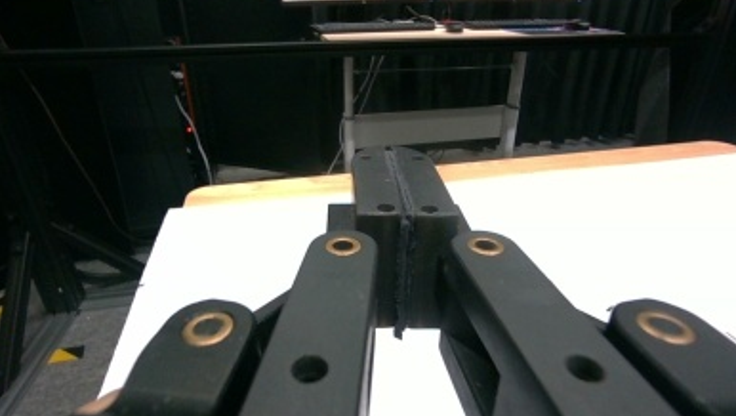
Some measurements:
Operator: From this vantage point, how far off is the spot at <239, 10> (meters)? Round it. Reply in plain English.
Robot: It's 1.7 m away.
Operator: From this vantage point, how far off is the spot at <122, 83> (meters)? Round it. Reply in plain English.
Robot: It's 1.2 m away.
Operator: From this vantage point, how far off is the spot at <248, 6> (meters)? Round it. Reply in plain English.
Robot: It's 1.7 m away.
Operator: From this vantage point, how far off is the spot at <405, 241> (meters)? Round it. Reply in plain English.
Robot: It's 0.1 m away.
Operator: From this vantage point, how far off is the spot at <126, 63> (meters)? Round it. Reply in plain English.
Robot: It's 0.9 m away.
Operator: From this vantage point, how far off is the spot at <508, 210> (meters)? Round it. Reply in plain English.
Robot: It's 0.4 m away.
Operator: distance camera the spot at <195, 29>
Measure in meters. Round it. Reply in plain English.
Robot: Depth: 1.7 m.
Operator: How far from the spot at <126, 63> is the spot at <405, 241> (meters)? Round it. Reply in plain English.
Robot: Close to 1.1 m.
